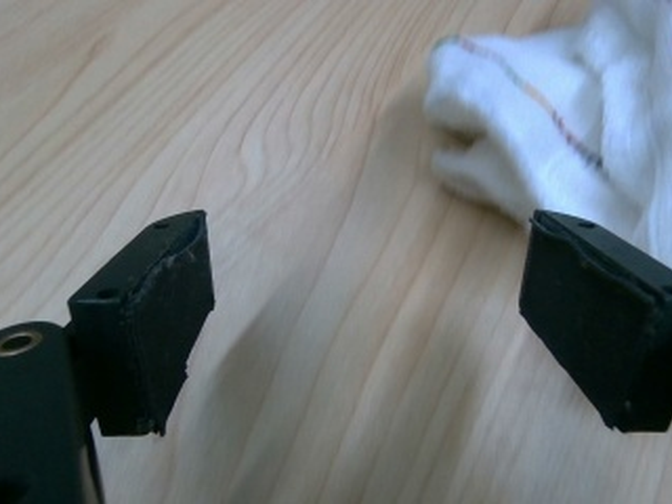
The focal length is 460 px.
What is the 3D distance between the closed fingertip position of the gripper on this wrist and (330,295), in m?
0.01

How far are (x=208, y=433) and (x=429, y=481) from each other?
0.167 ft

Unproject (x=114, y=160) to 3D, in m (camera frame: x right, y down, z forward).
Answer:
(-0.067, -0.027, 0.136)

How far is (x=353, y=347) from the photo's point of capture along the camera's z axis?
0.11m

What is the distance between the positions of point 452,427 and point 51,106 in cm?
15.3

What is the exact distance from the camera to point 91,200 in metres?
0.13

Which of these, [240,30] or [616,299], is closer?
[616,299]

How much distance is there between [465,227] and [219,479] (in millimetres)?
91

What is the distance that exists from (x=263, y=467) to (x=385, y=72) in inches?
5.14

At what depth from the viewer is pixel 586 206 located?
0.10 meters

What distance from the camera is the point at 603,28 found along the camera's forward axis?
12.7cm

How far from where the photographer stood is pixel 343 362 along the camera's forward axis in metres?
0.11

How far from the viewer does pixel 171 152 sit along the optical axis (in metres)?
0.14

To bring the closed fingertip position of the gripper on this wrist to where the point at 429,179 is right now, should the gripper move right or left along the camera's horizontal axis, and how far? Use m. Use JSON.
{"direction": "right", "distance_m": 0.018}

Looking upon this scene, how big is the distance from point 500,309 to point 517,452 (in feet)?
0.12

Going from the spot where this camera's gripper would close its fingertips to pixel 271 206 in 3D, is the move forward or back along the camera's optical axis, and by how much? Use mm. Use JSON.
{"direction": "forward", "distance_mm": 20}

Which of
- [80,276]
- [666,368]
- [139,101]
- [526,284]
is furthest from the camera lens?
[139,101]

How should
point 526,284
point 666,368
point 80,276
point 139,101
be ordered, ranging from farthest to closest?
1. point 139,101
2. point 80,276
3. point 526,284
4. point 666,368

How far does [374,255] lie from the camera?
0.13 m

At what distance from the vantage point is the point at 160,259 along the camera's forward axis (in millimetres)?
78

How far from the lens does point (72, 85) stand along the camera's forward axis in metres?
0.15

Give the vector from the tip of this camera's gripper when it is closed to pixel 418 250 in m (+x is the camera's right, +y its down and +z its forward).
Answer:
(0.013, -0.007, 0.016)

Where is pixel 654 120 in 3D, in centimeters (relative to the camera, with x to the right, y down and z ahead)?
(7.7, -3.2, 10.9)

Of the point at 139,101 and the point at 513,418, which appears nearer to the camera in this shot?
the point at 513,418

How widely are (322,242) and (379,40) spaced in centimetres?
8.8

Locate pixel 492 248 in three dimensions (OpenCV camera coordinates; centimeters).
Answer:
(4.5, -0.1, 13.0)

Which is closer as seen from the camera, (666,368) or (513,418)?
(666,368)
